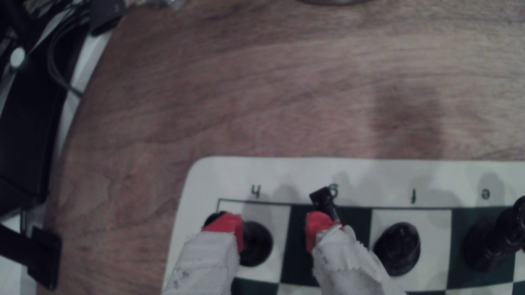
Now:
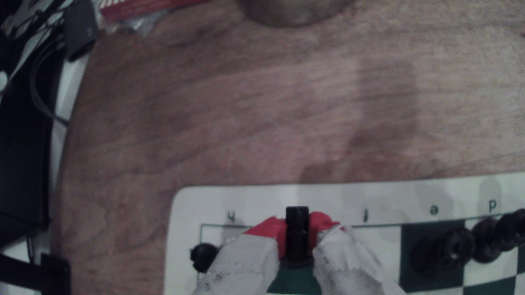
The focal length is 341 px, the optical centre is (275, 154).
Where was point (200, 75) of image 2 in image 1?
[233, 45]
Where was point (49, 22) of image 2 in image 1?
[74, 2]
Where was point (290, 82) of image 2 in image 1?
[332, 55]
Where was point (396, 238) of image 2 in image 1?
[446, 224]
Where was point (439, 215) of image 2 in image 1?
[491, 200]
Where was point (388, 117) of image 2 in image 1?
[436, 95]
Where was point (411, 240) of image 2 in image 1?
[463, 226]
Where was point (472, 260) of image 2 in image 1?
[520, 252]
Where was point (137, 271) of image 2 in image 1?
[136, 251]
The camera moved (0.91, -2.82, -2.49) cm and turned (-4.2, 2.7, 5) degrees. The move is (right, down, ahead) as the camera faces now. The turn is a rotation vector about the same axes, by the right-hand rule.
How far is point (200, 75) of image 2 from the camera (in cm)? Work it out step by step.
Same point in image 1: (233, 45)
Lens distortion: too large to triangulate
Depth ~ 23.0 cm
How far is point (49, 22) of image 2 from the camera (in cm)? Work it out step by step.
Same point in image 1: (74, 2)
Lens distortion: too large to triangulate
Depth ~ 41.9 cm
